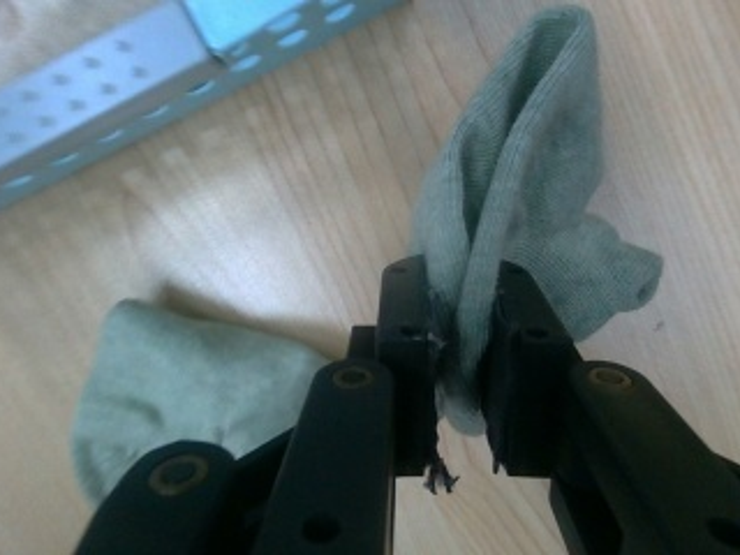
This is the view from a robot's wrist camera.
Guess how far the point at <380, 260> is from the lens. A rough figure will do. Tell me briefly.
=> Around 17 centimeters.
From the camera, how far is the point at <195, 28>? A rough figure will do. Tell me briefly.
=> Approximately 9 centimeters.
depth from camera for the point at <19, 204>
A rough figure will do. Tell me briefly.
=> About 17 centimeters.
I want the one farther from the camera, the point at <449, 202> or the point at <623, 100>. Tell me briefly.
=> The point at <623, 100>, it's more distant.
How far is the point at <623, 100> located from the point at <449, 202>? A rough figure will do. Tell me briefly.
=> Approximately 11 centimeters.
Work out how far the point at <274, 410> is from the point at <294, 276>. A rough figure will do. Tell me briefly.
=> Estimated: 5 centimeters.
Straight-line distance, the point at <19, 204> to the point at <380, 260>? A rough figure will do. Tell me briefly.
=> 12 centimeters
